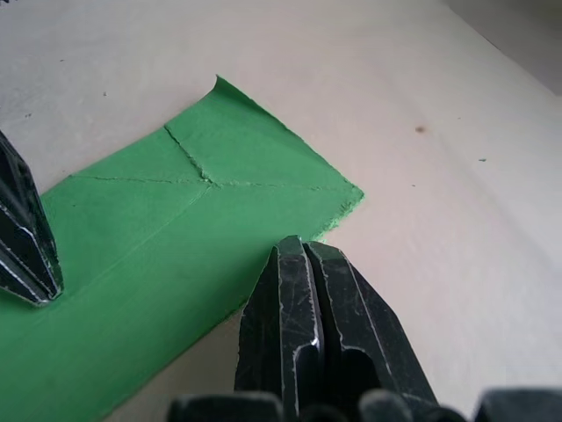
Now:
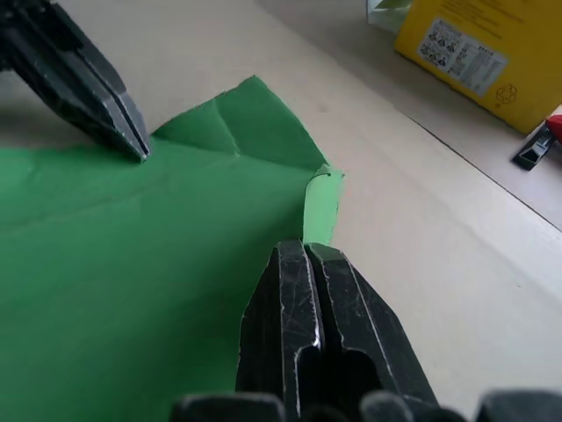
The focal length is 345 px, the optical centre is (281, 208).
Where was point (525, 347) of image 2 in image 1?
out of view
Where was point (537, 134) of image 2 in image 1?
out of view
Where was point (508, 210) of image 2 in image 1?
out of view
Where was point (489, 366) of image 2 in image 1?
out of view
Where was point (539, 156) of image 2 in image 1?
out of view
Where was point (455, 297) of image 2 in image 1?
out of view
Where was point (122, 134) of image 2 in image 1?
moved
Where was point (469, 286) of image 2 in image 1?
out of view
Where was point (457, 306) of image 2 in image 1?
out of view
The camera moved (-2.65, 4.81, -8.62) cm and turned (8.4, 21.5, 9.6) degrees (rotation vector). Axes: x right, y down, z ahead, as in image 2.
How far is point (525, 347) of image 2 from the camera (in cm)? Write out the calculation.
Same point in image 1: out of view, so can't triangulate
Estimated depth ≈ 14.3 cm
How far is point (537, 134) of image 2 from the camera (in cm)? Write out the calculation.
Same point in image 1: out of view, so can't triangulate
Estimated depth ≈ 24.6 cm
